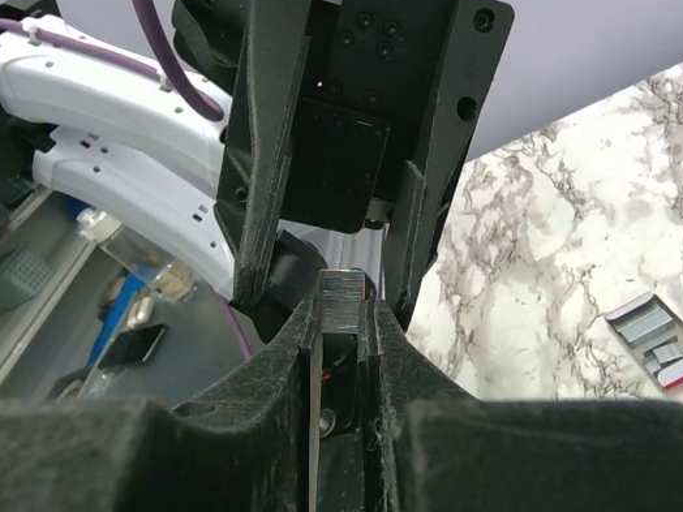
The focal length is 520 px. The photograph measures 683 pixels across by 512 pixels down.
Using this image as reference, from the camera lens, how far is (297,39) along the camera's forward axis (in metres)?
0.167

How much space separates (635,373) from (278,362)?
13.46 inches

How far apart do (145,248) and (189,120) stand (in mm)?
559

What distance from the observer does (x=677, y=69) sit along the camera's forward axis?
21.07 inches

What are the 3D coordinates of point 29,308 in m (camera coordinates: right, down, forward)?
(-1.315, 0.219, 2.218)

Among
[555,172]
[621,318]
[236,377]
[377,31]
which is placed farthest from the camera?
[555,172]

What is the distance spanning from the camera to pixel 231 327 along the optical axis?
721 mm

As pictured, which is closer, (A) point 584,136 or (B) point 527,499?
(B) point 527,499

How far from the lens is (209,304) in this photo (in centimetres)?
81.4

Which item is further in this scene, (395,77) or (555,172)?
(555,172)

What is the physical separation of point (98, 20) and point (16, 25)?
12.70 inches

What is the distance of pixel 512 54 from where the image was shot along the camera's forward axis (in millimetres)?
600

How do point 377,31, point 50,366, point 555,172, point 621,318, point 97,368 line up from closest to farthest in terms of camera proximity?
point 377,31
point 621,318
point 555,172
point 97,368
point 50,366

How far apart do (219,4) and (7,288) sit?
237.5 centimetres

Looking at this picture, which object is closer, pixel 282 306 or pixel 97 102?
pixel 97 102

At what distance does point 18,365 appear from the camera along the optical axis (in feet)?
6.599

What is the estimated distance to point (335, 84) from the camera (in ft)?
0.623

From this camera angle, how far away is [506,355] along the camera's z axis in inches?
16.83

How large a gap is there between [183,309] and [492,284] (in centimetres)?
55.2

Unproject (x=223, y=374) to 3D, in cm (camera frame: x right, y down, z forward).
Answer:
(-14.8, 14.9, 65.8)

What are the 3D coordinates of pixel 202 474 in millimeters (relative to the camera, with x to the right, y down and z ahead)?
(-11, 17, 40)

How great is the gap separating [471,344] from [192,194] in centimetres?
27.8

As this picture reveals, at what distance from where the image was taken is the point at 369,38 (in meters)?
0.181
